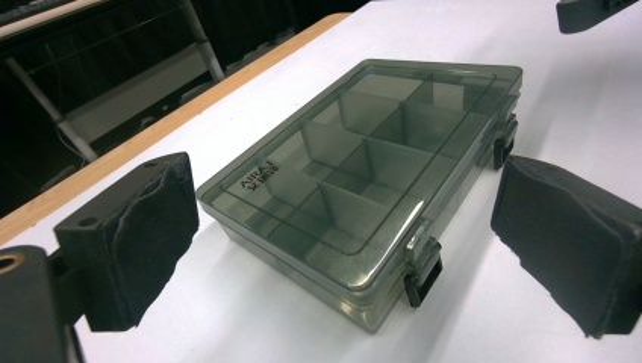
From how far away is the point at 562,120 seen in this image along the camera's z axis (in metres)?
0.25

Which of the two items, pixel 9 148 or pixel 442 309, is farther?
pixel 9 148

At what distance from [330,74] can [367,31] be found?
0.471ft

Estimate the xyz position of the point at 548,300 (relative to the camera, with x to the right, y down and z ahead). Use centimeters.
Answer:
(11.2, 5.8, 16.0)

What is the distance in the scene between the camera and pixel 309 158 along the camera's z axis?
0.28m

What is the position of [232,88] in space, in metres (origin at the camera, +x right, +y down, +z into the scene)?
(-0.134, -0.141, 0.496)

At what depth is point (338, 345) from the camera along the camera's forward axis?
0.544ft

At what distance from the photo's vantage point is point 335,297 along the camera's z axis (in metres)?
0.16

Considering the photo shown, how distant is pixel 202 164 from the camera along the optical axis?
32.1 centimetres

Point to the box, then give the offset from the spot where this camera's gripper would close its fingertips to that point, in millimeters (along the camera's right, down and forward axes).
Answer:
(362, 174), offset (24, 0, 122)

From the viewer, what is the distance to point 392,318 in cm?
17.0

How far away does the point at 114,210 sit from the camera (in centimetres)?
6.7

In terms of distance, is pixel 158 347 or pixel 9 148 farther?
pixel 9 148

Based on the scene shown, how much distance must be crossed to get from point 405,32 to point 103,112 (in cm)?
147.6

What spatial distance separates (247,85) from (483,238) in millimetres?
352

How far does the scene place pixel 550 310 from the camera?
0.16 m

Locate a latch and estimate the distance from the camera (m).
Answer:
(423, 276), 0.158 m

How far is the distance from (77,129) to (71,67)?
0.28 meters
